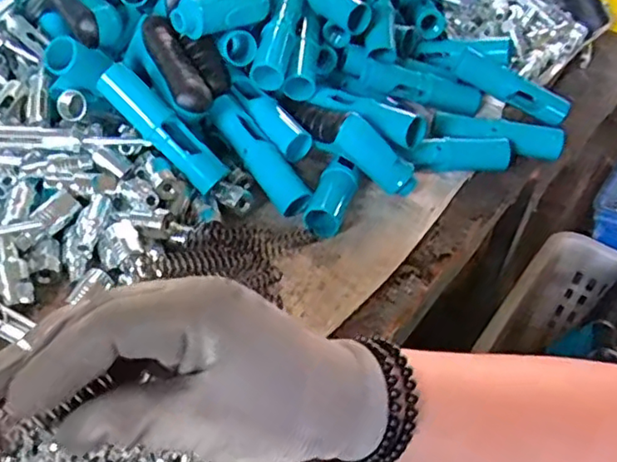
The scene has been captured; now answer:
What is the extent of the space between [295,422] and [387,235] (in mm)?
277

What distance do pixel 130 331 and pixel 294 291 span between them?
229 millimetres

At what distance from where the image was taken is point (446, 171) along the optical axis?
570mm

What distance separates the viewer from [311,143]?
0.528 metres

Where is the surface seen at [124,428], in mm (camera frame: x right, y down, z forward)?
(-71, 76, 233)

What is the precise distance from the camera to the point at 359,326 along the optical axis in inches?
16.87

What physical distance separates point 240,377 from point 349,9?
444mm

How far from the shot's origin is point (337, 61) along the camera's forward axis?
623mm

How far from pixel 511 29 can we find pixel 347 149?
0.301 metres

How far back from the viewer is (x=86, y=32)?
526 millimetres

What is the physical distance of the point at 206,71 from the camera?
0.531 m

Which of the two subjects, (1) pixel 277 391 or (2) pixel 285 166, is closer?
(1) pixel 277 391

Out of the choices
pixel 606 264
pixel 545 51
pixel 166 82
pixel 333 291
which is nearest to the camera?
pixel 333 291

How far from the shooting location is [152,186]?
1.526 ft

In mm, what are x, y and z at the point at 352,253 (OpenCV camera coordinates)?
(35, 18, 485)

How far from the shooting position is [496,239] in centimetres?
88.4

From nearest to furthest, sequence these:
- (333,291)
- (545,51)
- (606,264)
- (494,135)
(333,291), (494,135), (545,51), (606,264)

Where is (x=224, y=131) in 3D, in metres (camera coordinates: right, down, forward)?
(-0.073, -0.086, 0.525)

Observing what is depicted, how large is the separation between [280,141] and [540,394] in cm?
29.8

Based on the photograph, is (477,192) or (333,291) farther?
(477,192)

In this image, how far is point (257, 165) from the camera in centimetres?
51.2

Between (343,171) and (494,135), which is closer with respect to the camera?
(343,171)

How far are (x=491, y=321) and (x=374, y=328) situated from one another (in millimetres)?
614
